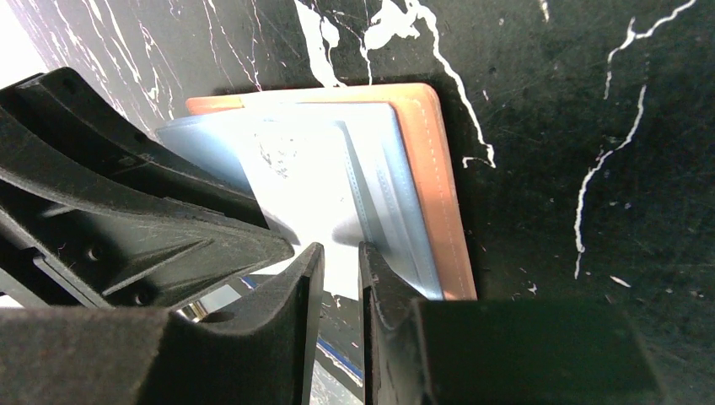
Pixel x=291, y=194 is 1.7 cm above the tabletop.
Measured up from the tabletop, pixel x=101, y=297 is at 9.4 cm.
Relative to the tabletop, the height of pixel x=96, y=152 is 6.2 cm.
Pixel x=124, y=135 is 5.0 cm above the tabletop.
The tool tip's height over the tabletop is 1.8 cm.
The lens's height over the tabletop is 8.3 cm.
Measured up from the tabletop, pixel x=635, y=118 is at 0.0 cm.
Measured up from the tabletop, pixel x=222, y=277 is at 5.3 cm.
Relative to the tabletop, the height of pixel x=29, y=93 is 6.9 cm.
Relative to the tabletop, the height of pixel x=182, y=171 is 4.0 cm.
